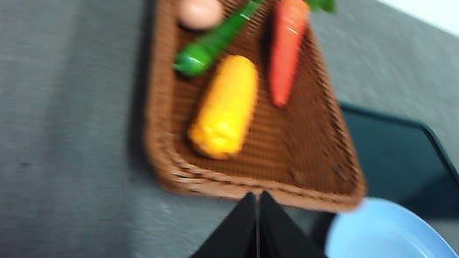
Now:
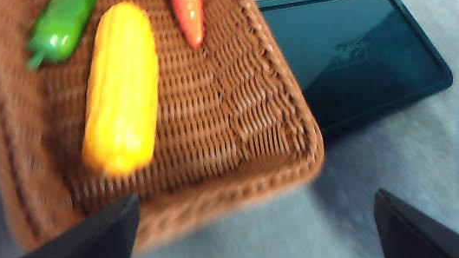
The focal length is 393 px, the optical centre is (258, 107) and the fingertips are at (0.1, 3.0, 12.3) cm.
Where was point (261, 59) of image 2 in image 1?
[329, 124]
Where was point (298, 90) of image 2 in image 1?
[354, 150]
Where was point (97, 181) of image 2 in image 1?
[187, 159]
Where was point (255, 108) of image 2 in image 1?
[313, 156]
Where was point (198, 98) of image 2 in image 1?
[268, 139]
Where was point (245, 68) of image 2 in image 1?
[313, 128]
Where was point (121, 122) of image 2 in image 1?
[227, 116]
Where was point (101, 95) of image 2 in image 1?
[216, 97]
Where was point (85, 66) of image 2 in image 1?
[199, 88]
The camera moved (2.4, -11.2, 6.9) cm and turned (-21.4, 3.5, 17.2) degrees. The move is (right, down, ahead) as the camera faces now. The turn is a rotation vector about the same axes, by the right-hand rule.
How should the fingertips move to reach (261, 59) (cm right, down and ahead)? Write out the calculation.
In image 1: (329, 124)
Lens distortion: small
Without the rotation = (329, 124) rotated by (21.4, -3.5, -17.2) degrees = (287, -45)
Disparity in y = -45 − 59 = -104 px
Pixels from centre = -45 − 107 = -152 px
Depth = (focal length × move down − pixels from centre × move ahead) / disparity = (393 × (-11.2) − (-152) × 6.9) / (-104) = (-4401.6 − (-1048.8)) / (-104) = -3352.8 / (-104) = 32.2 cm
Right of the camera = (x − centre x) × depth / focal length = (261 − 258) × 32.2 / 393 = 0.2 cm
Down from the camera = (y − centre y) × depth / focal length = (59 − 107) × 32.2 / 393 = -3.9 cm
From the fingertips = (right, down, depth) − fingertips = (0.2, -3.9, 32.2) − (0.1, 3.0, 12.3) = (0.1, -6.9, 19.9) cm
If I closed now, would that point be between the fingertips? no
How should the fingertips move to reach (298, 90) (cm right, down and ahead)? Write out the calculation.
In image 1: (354, 150)
Lens distortion: small
Without the rotation = (354, 150) rotated by (21.4, -3.5, -17.2) degrees = (319, -25)
Disparity in y = -25 − 90 = -115 px
Pixels from centre = -25 − 107 = -132 px
Depth = (focal length × move down − pixels from centre × move ahead) / disparity = (393 × (-11.2) − (-132) × 6.9) / (-115) = (-4401.6 − (-910.8)) / (-115) = -3490.8 / (-115) = 30.4 cm
Right of the camera = (x − centre x) × depth / focal length = (298 − 258) × 30.4 / 393 = 3.1 cm
Down from the camera = (y − centre y) × depth / focal length = (90 − 107) × 30.4 / 393 = -1.3 cm
From the fingertips = (right, down, depth) − fingertips = (3.1, -1.3, 30.4) − (0.1, 3.0, 12.3) = (3.0, -4.3, 18.1) cm
If I closed now, would that point be between the fingertips? no
